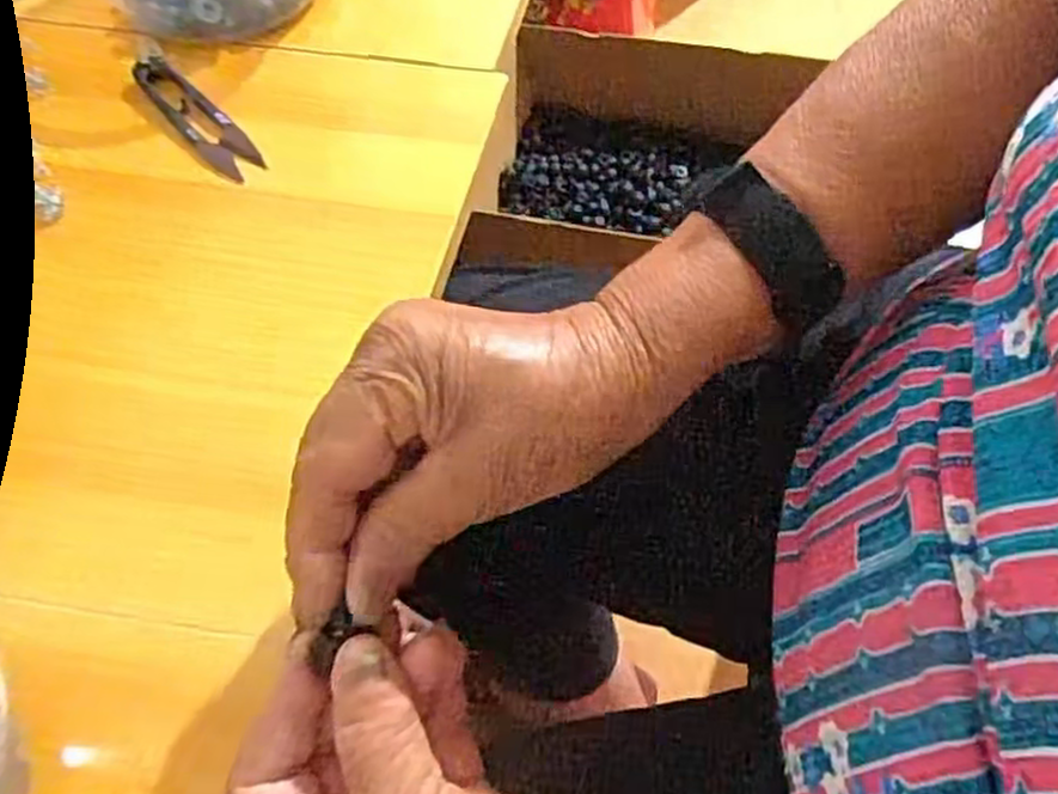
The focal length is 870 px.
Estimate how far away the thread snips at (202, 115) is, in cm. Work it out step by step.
Edges: (144, 54), (260, 170)
Actual span ≈ 8.3 cm
Span in the image = √((260 − 144)² + (170 − 54)²) = 164 px
Depth = focal length × actual span ÷ span in the image = 870 × 8.3 ÷ 164 = 44.0 cm
